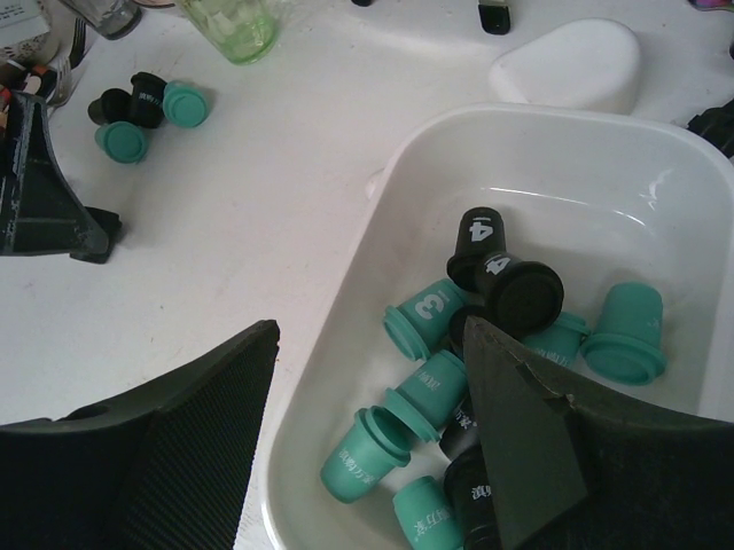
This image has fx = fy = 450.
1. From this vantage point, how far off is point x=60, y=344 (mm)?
approx. 353 millimetres
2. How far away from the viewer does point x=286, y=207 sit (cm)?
approx. 33.7 centimetres
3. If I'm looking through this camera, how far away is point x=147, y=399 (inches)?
approx. 3.3 inches
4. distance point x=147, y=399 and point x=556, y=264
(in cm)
approx. 23.0 centimetres
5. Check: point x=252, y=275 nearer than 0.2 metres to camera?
no
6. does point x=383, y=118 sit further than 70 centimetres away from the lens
no
